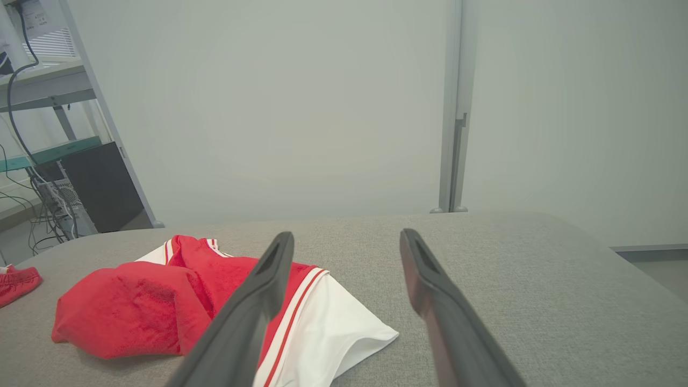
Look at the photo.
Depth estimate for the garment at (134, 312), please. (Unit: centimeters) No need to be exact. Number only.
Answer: 25
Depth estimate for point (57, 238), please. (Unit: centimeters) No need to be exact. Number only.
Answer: 131
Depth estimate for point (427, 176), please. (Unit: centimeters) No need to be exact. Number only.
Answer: 75
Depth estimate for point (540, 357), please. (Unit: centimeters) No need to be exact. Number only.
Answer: 22
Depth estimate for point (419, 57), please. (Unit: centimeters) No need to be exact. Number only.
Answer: 63
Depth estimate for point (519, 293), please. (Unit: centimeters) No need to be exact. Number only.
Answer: 29
